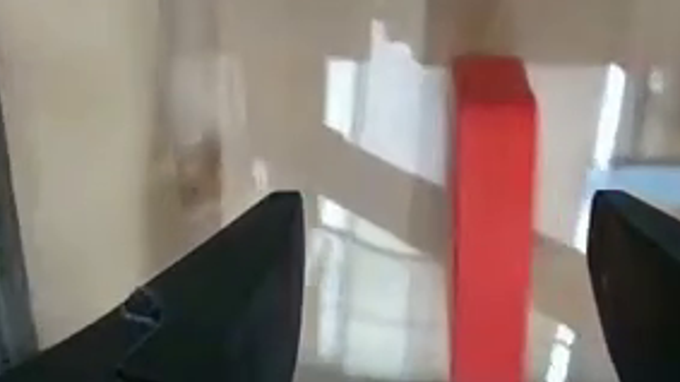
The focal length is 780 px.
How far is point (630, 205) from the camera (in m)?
0.10
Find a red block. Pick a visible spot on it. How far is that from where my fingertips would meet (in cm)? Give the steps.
Where the fingertips would meet: at (468, 231), depth ≈ 10.9 cm
Red block: at (493, 94), depth ≈ 14.1 cm
Forward = object depth − fingertip depth = 14.1 − 10.9 = 3.2 cm
Right of the fingertips ≈ 0.8 cm
Down from the fingertips ≈ -1.9 cm
Total distance = √(forward² + right² + down²) = √(3.2² + 0.8² + (-1.9)²) = 3.8 cm
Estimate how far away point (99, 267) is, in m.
0.19
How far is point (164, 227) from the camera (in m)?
0.18
